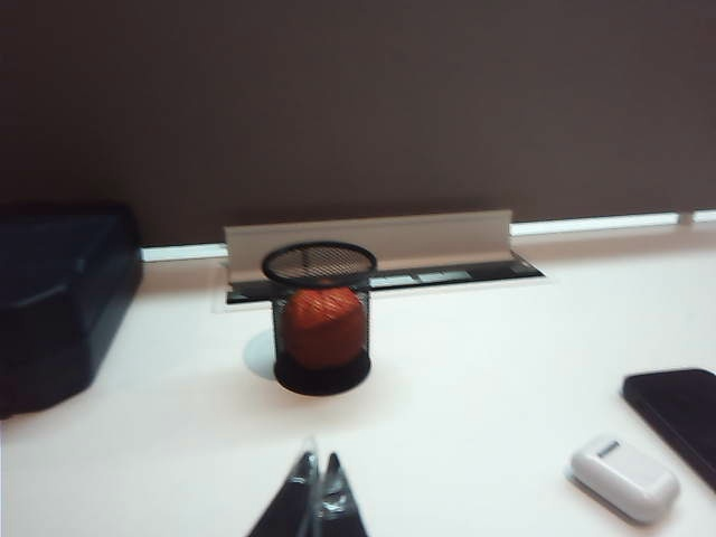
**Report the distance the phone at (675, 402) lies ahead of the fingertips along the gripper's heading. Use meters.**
Roughly 0.218 m

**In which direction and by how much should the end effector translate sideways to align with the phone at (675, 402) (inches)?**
Right by 9.2 in

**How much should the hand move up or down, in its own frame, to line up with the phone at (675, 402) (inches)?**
Down by 7.4 in

